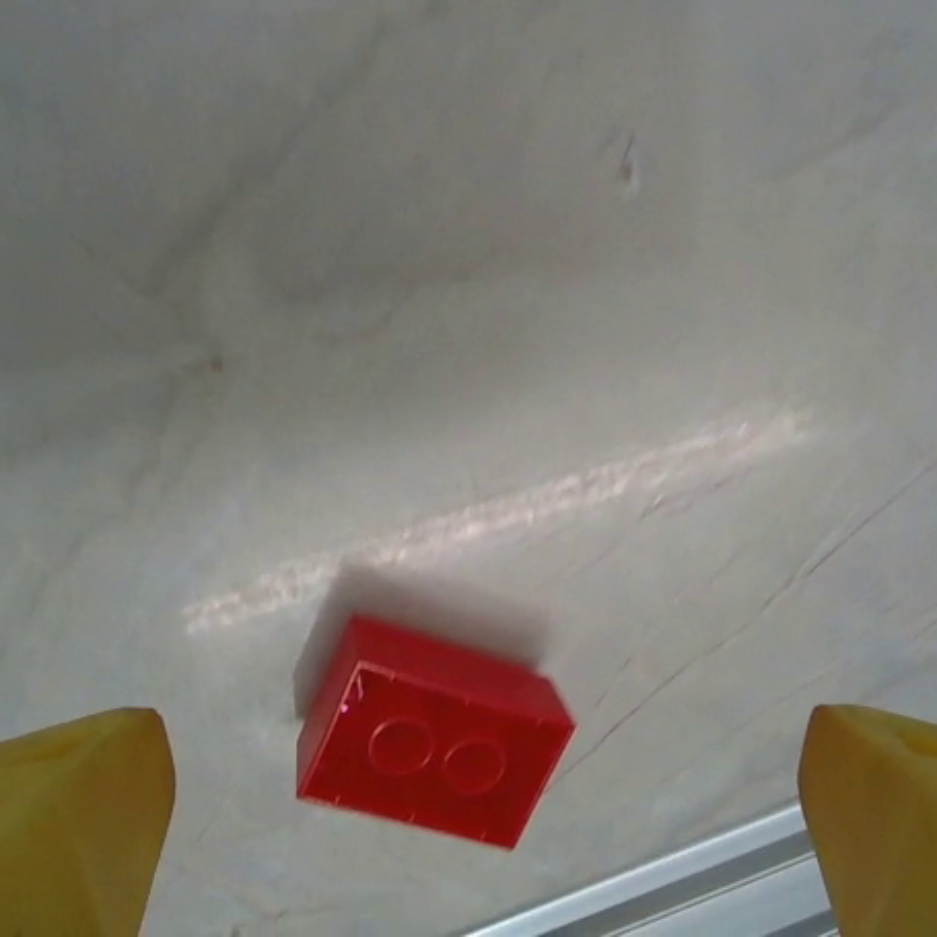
**With 120 millimeters more along my pointing direction, would I still be short of the red lego at (429, 732)? Reply YES or NO.**
NO

**Compared with the jaws, is the red lego at (429, 732) on the left or the right?**
It's left for the red lego at (429, 732).

